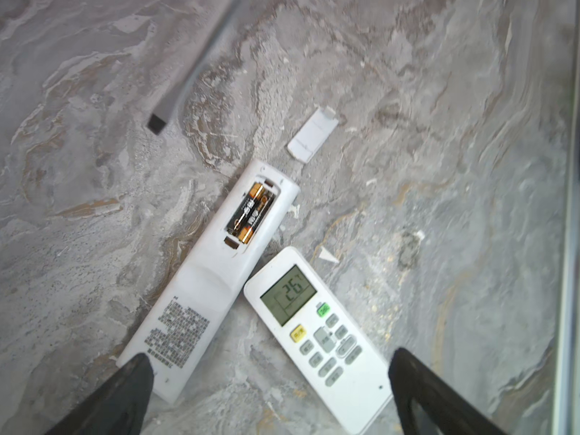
camera range to the white remote control at pixel (x=207, y=271) (inches)	7
distance the white remote control at pixel (x=207, y=271) to the spot at (x=178, y=151) (inches)	4
range to the spot at (x=28, y=117) (inches)	8
spatial distance the spot at (x=268, y=178) to the spot at (x=19, y=209) (inches)	8
larger camera distance the spot at (x=19, y=209) or the spot at (x=526, y=403)	spot at (x=526, y=403)
